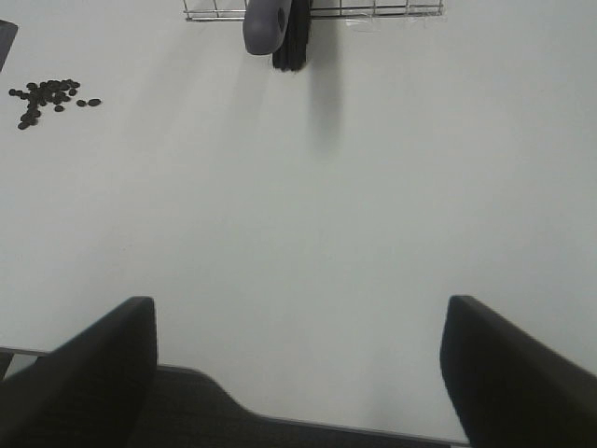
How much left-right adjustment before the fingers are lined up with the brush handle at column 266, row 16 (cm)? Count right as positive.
-1.8
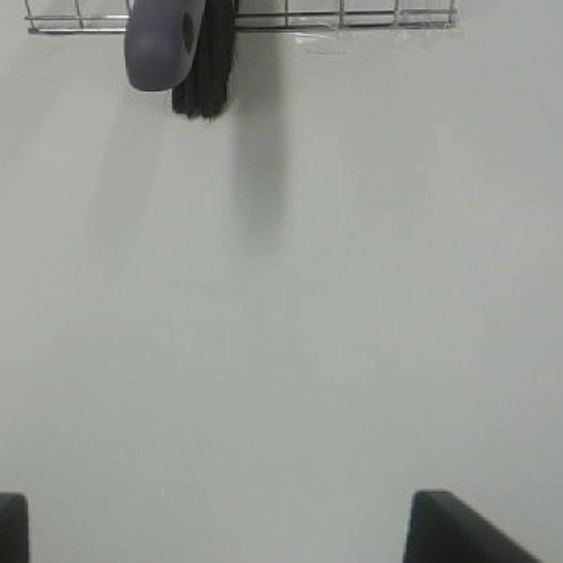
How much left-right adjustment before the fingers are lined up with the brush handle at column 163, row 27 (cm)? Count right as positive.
-1.7
